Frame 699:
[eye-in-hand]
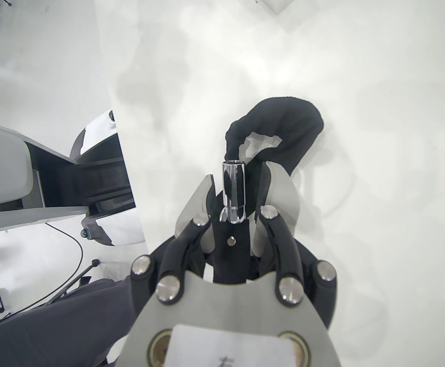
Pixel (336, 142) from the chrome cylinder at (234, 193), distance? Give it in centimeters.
10.0 cm

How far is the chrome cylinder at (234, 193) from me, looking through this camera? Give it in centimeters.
10.7 cm

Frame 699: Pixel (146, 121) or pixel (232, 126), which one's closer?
Pixel (232, 126)

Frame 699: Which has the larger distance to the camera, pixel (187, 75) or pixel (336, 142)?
Pixel (187, 75)

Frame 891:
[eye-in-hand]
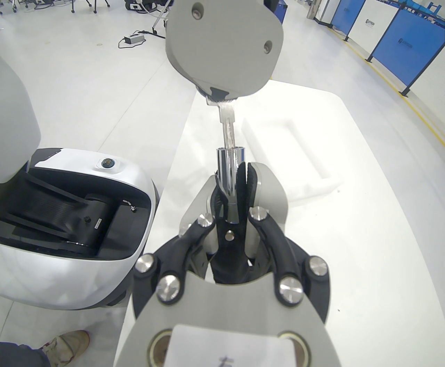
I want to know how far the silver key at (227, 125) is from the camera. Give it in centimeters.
10.4 cm

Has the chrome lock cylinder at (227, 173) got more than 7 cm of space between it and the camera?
Yes

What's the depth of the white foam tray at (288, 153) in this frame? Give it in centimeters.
44.3 cm

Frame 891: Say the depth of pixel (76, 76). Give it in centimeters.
156.8 cm

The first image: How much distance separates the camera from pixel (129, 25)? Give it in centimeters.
21.2 cm

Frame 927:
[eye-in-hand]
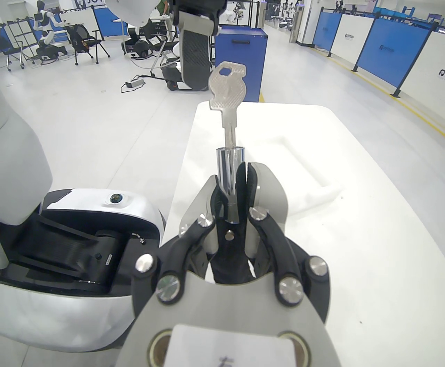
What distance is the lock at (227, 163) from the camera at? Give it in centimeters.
10.6 cm

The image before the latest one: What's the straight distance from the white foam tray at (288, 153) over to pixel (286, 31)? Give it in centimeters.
472.0 cm

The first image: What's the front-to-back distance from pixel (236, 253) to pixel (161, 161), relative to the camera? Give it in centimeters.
9.0 cm

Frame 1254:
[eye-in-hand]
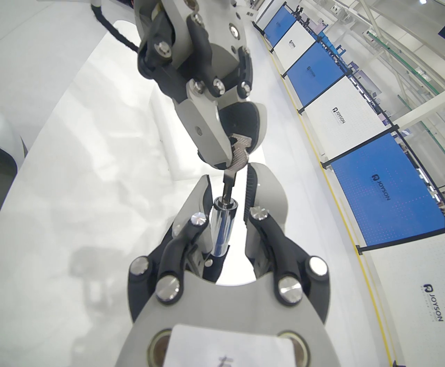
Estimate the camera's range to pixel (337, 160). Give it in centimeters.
292.4 cm

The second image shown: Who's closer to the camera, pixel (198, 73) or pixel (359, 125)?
Pixel (198, 73)

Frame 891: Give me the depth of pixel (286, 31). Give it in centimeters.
366.7 cm

